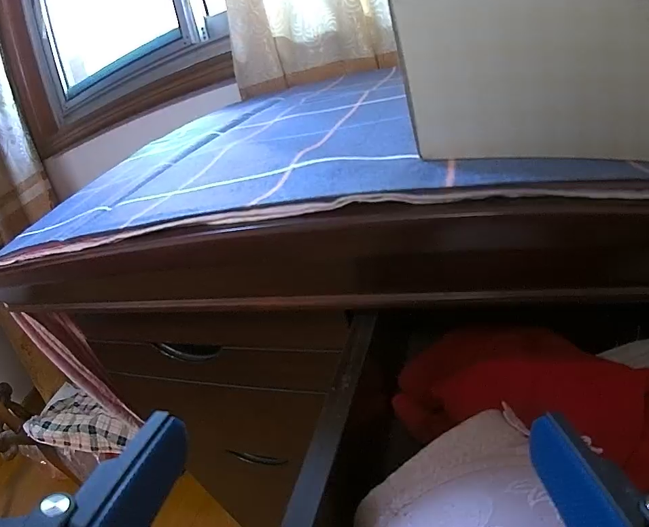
| farther of pixel (133, 255) and pixel (487, 250) | pixel (133, 255) |
| deeper object, pixel (152, 175) vs pixel (535, 172) | pixel (152, 175) |
| pixel (234, 354) camera range | 30.7 centimeters |
